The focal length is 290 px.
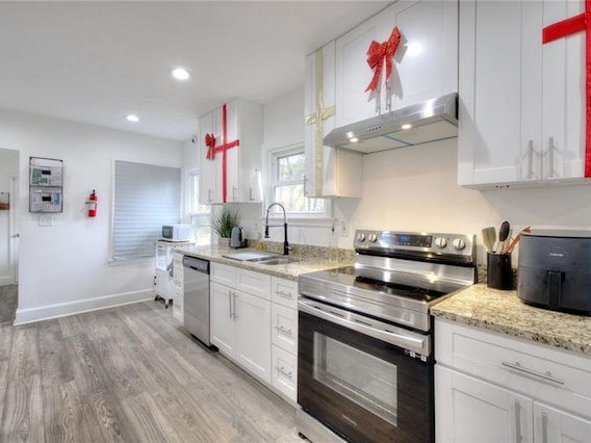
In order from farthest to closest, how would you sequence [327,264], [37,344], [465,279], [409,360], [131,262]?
[131,262], [37,344], [327,264], [465,279], [409,360]

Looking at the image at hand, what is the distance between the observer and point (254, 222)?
3.37 meters

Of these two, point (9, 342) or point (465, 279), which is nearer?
point (465, 279)

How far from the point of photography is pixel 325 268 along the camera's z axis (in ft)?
6.80

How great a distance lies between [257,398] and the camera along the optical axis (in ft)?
6.75

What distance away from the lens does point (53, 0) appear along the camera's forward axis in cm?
169

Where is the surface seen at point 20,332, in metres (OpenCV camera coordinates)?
(-3.09, 1.24, 3.22)

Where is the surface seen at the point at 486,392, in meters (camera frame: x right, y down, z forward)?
(0.71, 0.64, 1.09)

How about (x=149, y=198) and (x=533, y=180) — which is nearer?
(x=533, y=180)

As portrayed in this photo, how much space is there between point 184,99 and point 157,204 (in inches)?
82.9

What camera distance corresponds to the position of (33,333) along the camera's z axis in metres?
3.20

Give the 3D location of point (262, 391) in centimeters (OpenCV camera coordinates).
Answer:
(-24, 126, 214)

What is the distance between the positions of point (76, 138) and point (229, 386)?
12.5 feet

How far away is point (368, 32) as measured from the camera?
186cm

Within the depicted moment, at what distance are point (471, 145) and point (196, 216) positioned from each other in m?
4.15

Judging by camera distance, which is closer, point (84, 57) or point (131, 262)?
point (84, 57)

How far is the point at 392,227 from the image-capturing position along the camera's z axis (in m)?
2.10

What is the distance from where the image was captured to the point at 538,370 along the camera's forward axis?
3.23 feet

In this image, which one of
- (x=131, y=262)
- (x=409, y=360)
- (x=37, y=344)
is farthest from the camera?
(x=131, y=262)

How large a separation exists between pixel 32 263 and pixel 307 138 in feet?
12.4

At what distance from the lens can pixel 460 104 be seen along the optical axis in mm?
1471

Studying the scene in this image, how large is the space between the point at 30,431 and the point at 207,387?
104 cm

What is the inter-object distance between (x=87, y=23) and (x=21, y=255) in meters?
3.05
